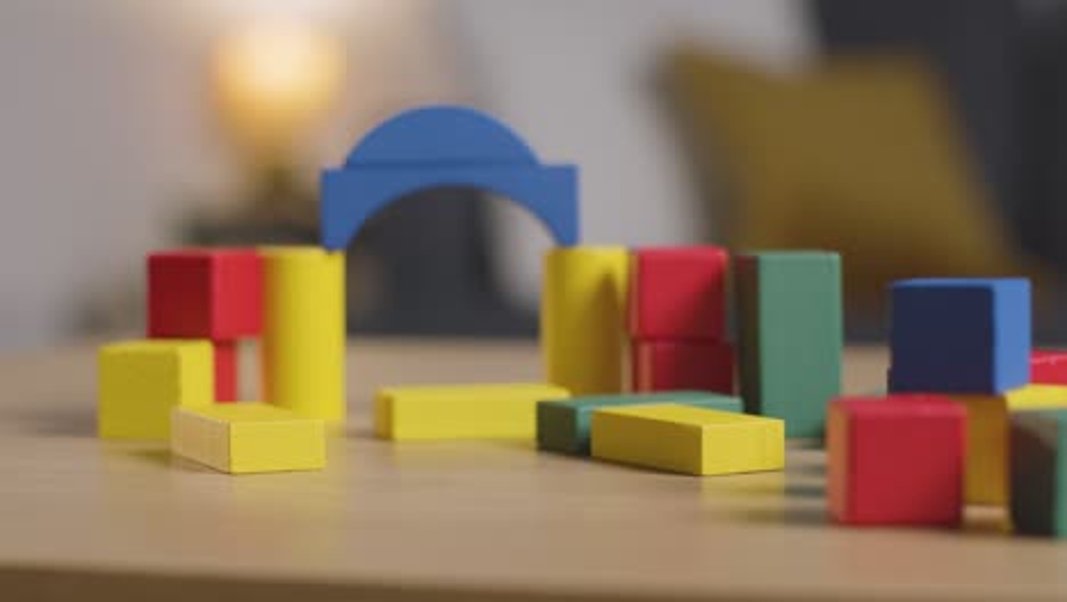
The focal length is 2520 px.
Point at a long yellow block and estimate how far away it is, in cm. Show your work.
Position in the image: (461, 411)
Edges: (375, 416), (568, 395)
Apparent size = sqrt((568 - 375)^2 + (416 - 395)^2) = 194 px
Actual size: about 6.3 cm
Distance = focal length * actual size / apparent size = 2520 * 6.3 / 194 = 81.8 cm
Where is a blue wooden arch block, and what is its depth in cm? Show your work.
Position in the image: (445, 165)
Edges: (322, 174), (575, 172)
Apparent size = sqrt((575 - 322)^2 + (174 - 172)^2) = 253 px
Actual size: about 8.6 cm
Distance = focal length * actual size / apparent size = 2520 * 8.6 / 253 = 85.7 cm
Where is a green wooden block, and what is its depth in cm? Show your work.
Position in the image: (580, 413)
Edges: (539, 427), (737, 397)
Apparent size = sqrt((737 - 539)^2 + (427 - 397)^2) = 200 px
Actual size: about 6.2 cm
Distance = focal length * actual size / apparent size = 2520 * 6.2 / 200 = 78.1 cm
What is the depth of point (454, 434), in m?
0.81
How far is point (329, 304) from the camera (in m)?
0.85
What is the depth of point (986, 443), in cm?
67.0
